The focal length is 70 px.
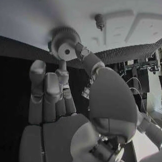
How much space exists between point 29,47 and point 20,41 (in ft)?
0.116

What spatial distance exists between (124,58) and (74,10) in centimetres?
44.6

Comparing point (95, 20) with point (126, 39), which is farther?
point (126, 39)

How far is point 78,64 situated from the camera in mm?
432

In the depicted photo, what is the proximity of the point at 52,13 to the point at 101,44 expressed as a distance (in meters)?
0.154

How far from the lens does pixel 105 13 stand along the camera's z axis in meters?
0.078

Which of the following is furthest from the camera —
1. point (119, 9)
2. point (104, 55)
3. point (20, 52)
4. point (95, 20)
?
point (104, 55)

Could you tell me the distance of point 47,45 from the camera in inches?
5.53

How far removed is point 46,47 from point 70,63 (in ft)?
0.740

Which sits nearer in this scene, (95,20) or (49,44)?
(95,20)

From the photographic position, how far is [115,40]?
0.154 metres

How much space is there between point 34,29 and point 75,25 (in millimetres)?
71

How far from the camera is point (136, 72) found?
0.812 meters

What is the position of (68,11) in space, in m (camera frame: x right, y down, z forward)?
(-0.016, -0.076, 0.071)

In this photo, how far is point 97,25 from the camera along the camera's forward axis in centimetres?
8.4

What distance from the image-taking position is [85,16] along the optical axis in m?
0.083

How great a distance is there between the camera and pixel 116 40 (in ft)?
0.506

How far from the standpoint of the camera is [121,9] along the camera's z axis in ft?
0.218

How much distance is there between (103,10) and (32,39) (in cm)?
13.8

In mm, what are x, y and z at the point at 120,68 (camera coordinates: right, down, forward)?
(721, -180, 1102)

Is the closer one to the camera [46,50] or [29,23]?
[29,23]

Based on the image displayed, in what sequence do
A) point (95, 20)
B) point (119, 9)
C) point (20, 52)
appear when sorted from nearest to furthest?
point (119, 9) < point (95, 20) < point (20, 52)

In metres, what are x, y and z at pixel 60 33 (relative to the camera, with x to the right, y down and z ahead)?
(-0.034, -0.065, 0.099)
